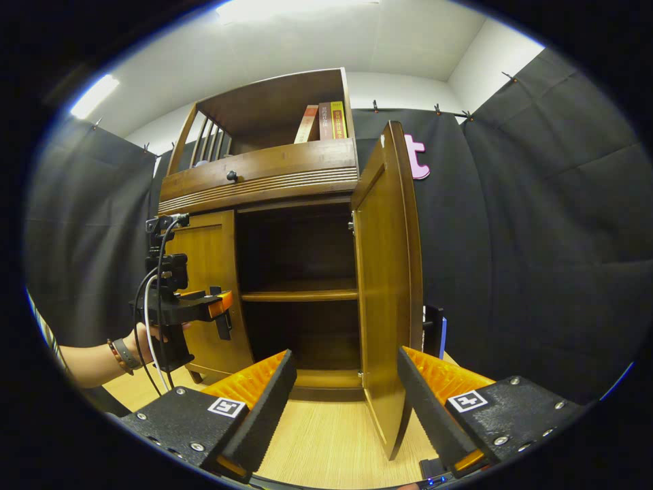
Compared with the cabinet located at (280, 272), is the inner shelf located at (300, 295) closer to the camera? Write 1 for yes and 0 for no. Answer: 1
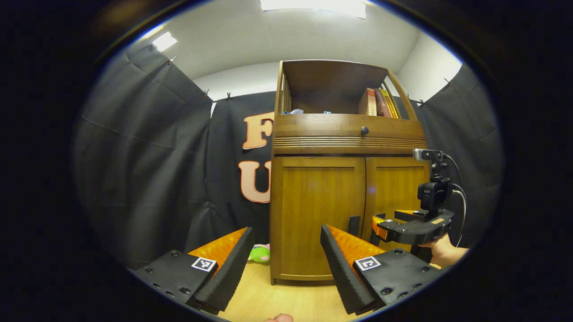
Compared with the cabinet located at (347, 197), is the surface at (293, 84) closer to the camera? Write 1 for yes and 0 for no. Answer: 0
